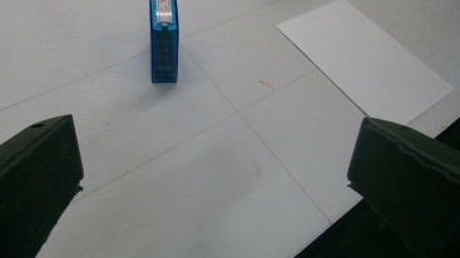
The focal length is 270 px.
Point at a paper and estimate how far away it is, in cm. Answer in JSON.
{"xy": [387, 82], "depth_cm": 25.3}
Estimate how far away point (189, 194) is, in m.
0.184
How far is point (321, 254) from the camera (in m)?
0.176
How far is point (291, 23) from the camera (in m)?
0.276
